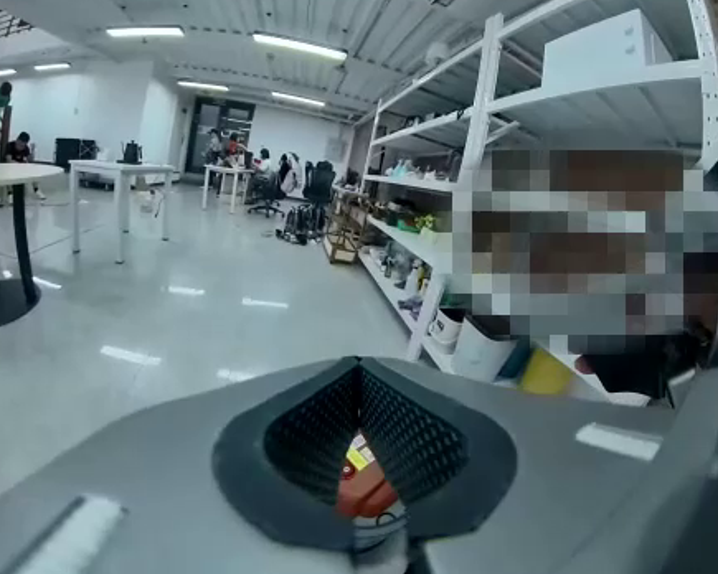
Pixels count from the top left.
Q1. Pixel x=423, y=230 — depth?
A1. The camera is 76in from pixel x=423, y=230.

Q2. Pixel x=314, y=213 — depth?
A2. The camera is 138in from pixel x=314, y=213.

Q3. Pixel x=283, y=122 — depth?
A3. The camera is 172in from pixel x=283, y=122.

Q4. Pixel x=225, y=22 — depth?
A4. The camera is 75in from pixel x=225, y=22.

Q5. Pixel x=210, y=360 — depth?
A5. The camera is 43in from pixel x=210, y=360.

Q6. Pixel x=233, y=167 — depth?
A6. The camera is 141in from pixel x=233, y=167.

